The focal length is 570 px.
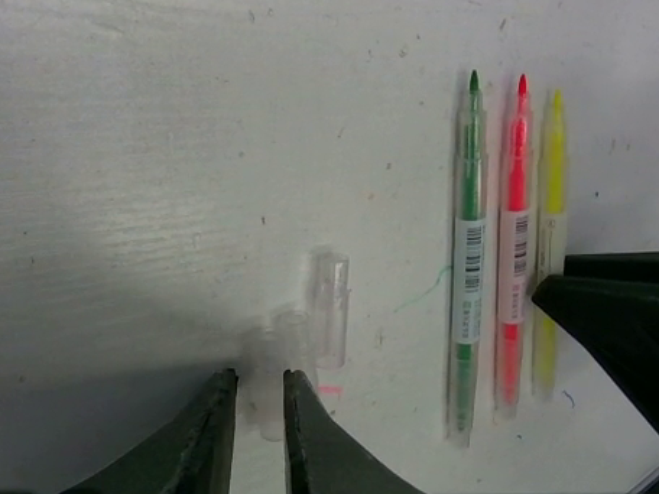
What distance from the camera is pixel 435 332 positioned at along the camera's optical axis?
204 mm

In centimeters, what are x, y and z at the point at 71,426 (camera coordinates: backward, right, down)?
(-12.2, -5.9, 4.1)

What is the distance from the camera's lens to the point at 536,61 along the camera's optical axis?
0.20m

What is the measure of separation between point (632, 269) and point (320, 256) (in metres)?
0.14

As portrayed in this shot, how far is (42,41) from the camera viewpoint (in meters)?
0.10

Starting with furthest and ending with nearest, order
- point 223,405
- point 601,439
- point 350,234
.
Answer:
1. point 601,439
2. point 350,234
3. point 223,405

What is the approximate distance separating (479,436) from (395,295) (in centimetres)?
10.6

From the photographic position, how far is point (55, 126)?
105mm

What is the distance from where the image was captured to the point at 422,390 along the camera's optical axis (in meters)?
0.21

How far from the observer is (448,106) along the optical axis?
0.17 m

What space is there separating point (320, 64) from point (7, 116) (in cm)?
7.2

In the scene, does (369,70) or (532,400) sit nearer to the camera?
(369,70)

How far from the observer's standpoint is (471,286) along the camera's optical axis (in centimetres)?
19.6

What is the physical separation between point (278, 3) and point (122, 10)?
3.6 cm

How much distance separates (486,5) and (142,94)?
110 millimetres

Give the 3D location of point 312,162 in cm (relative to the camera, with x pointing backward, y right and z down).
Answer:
(-14.7, -0.4, -2.1)

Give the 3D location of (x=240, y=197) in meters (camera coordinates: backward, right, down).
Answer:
(-0.136, -0.021, -0.012)

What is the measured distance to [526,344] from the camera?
0.25 meters

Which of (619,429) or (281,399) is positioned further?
(619,429)

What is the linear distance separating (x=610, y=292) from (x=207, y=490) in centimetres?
17.7

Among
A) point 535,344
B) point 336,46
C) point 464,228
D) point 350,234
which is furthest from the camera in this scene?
point 535,344

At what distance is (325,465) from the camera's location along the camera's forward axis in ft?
0.28

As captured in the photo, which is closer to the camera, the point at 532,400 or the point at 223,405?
the point at 223,405
